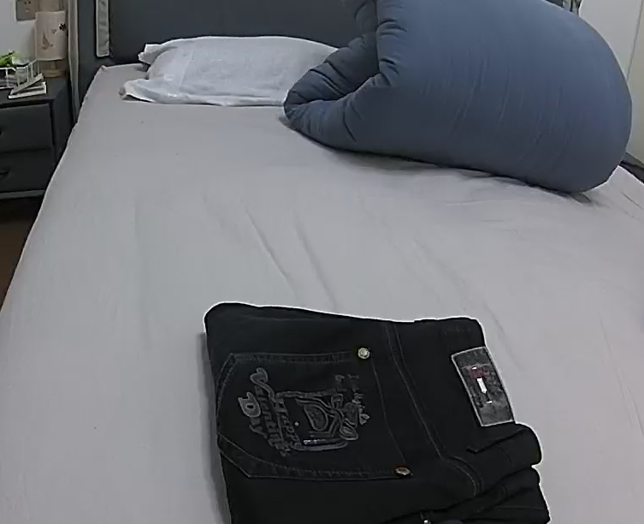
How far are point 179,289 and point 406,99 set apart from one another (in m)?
0.547

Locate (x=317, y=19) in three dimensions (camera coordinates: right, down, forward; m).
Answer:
(0.024, -0.810, 1.631)

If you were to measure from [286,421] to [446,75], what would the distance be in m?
0.703

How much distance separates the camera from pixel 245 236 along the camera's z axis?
644 mm

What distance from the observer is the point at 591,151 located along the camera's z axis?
0.983 meters

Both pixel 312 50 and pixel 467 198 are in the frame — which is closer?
pixel 467 198

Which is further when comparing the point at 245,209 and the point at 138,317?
the point at 245,209

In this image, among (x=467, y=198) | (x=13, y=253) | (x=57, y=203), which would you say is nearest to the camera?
(x=57, y=203)

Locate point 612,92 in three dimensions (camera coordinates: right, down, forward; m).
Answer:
(0.625, -0.380, 0.953)

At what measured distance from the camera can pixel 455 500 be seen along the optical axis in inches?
12.62

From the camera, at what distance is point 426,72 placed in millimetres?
845

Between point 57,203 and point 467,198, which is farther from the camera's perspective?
point 467,198

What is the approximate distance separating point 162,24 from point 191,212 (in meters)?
1.137

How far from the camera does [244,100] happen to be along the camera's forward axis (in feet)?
4.050

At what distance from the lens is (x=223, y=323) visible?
0.444 m

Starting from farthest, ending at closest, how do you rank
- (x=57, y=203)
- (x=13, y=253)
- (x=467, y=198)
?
(x=13, y=253), (x=467, y=198), (x=57, y=203)

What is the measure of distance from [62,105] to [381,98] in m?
1.063

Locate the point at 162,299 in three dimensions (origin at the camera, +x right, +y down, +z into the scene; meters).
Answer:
(-0.158, 0.036, 0.508)

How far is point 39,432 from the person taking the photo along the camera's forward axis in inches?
13.24

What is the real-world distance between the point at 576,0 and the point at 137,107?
5.668 feet

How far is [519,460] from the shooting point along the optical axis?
0.359 m

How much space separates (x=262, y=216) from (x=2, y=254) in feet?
3.547

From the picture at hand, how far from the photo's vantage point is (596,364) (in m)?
0.541
